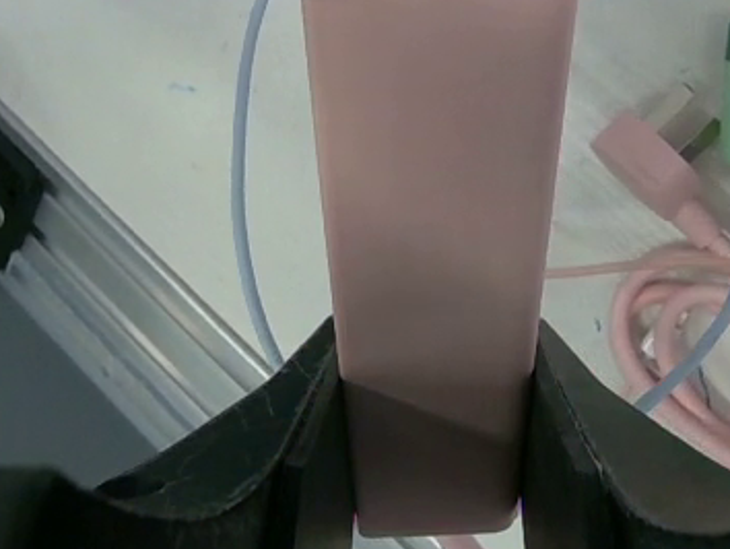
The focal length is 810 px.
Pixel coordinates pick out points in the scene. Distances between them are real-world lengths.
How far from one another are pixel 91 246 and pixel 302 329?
0.437ft

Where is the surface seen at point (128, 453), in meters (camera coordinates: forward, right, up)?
(0.458, -0.127, -0.096)

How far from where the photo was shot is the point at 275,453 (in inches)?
3.45

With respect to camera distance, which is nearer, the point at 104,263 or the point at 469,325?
the point at 469,325

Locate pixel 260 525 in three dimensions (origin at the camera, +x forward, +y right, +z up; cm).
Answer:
(7.2, -0.9, -2.1)

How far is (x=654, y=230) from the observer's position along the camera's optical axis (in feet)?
0.913

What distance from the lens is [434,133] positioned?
8.6 cm

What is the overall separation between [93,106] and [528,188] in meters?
0.362

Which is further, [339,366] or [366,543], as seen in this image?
[366,543]

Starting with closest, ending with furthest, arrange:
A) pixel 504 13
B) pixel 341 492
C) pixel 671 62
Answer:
pixel 504 13 < pixel 341 492 < pixel 671 62

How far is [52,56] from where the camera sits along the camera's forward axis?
1.370 feet

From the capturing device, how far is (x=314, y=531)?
0.320 ft

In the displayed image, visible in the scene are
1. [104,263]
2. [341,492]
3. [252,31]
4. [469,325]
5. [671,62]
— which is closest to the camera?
[469,325]

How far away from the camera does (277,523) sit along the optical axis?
3.09 inches

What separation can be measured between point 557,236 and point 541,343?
177 millimetres

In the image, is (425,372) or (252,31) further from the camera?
(252,31)

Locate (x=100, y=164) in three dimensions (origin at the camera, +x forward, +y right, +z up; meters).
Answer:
(0.419, -0.132, 0.056)

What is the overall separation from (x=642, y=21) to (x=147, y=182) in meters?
0.248

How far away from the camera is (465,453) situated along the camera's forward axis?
0.120 metres

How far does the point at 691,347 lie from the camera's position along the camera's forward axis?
0.911ft

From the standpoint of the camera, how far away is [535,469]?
12.0 cm

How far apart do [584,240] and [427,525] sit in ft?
0.608

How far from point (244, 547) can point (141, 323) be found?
37.7cm
